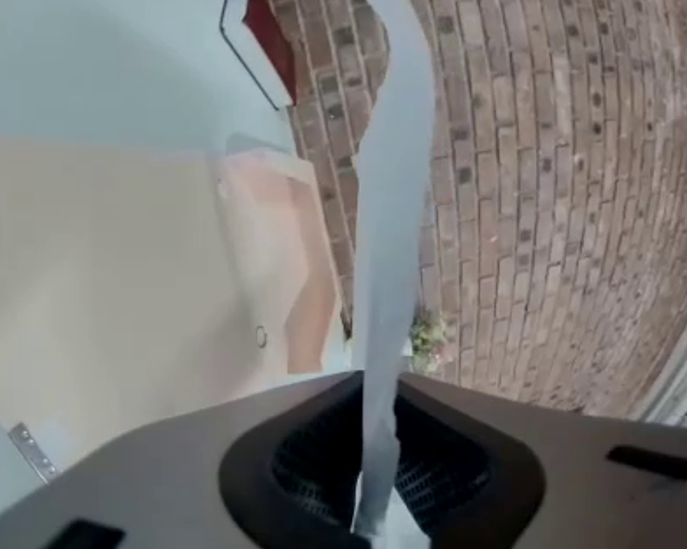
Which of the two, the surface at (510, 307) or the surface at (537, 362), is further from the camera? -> surface at (537, 362)
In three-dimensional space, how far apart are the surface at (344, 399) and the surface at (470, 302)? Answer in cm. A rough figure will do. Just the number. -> 87
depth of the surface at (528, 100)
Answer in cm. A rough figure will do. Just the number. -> 51
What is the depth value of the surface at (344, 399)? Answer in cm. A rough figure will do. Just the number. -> 9
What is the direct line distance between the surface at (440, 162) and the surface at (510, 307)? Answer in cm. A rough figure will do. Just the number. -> 59
